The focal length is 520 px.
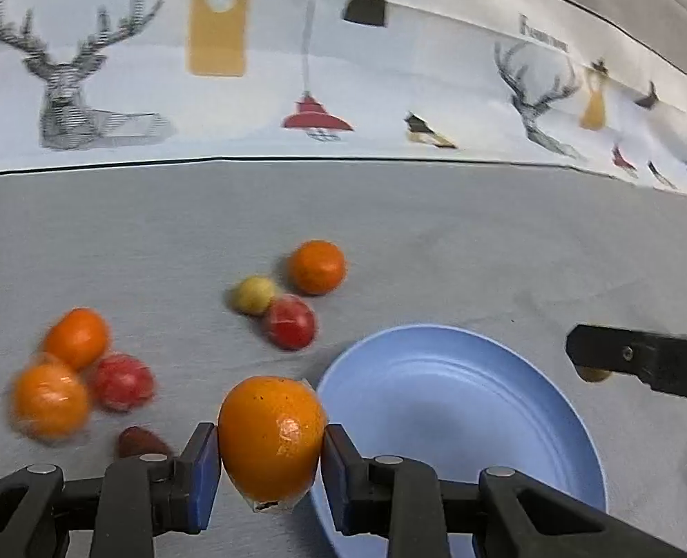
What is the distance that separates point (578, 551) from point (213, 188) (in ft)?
1.27

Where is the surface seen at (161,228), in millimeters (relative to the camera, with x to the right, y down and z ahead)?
(-131, -38, 357)

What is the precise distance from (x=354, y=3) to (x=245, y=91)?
0.17m

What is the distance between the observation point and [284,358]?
0.31m

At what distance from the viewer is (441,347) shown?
33.5 cm

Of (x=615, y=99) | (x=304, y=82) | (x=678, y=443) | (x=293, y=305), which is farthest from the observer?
(x=615, y=99)

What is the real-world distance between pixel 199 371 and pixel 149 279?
7.8 cm

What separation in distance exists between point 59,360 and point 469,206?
40.6 centimetres

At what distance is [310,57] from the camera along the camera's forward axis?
538 millimetres

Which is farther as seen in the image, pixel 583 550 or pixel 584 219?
pixel 584 219

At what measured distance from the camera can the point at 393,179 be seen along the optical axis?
502mm

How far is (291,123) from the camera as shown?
516 mm

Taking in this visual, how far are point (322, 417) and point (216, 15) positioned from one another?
466mm

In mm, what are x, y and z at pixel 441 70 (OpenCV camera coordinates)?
(132, -268, 619)

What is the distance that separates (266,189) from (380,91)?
0.25 m

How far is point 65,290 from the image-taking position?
28.9 cm

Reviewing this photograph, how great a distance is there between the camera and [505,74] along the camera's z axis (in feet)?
2.18

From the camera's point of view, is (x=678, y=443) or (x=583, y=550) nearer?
(x=583, y=550)

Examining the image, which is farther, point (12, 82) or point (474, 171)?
point (474, 171)

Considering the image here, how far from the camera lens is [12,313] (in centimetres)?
26.2

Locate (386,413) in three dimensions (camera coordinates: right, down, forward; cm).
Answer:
(2.6, 7.9, 29.7)

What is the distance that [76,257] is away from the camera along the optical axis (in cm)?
31.1

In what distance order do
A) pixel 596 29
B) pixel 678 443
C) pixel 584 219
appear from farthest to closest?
pixel 596 29
pixel 584 219
pixel 678 443
